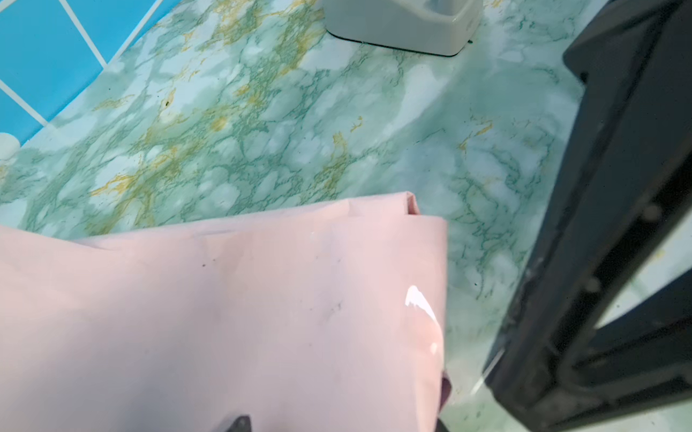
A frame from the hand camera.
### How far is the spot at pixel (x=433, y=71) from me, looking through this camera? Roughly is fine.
0.26 metres

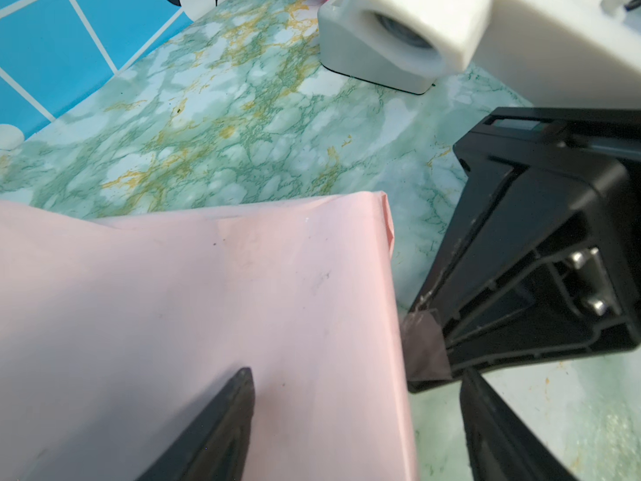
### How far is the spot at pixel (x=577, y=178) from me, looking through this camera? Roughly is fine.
0.07 metres

